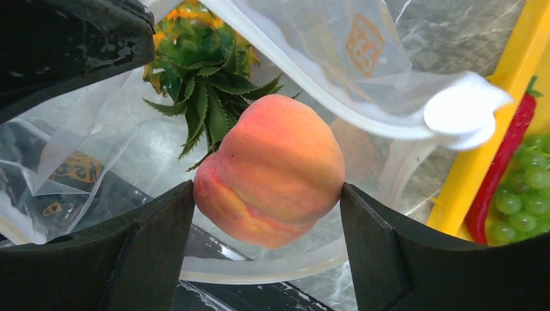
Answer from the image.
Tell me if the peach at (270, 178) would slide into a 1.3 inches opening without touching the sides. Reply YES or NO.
NO
